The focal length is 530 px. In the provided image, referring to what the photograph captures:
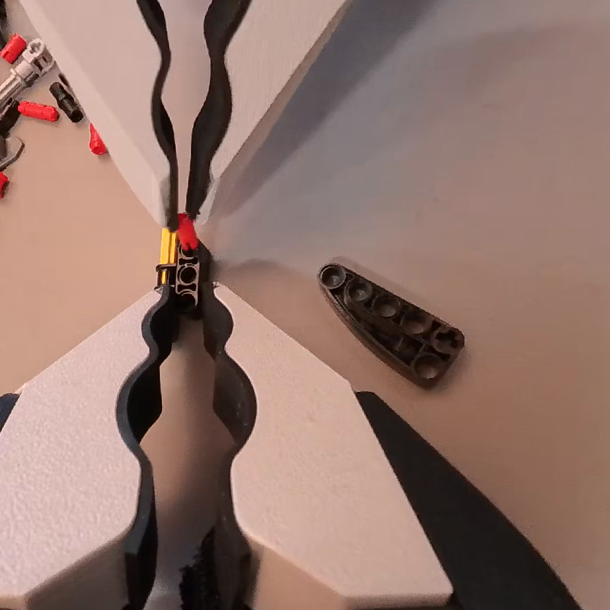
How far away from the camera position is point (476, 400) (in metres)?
0.141

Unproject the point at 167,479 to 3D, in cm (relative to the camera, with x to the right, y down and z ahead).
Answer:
(-3.9, 4.9, 14.1)

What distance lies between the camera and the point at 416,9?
174mm

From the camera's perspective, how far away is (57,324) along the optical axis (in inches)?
6.17

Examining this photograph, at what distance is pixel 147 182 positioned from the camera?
0.123 meters

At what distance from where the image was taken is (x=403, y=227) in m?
0.155

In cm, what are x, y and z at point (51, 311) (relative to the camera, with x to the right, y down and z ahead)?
(-8.2, 0.2, 15.8)

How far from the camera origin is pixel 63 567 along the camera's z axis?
0.058 m

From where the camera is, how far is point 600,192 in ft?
0.503

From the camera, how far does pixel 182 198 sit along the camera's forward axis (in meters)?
0.165

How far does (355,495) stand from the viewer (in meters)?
0.077

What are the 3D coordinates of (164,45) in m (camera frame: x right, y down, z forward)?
(-0.027, -0.048, 0.100)
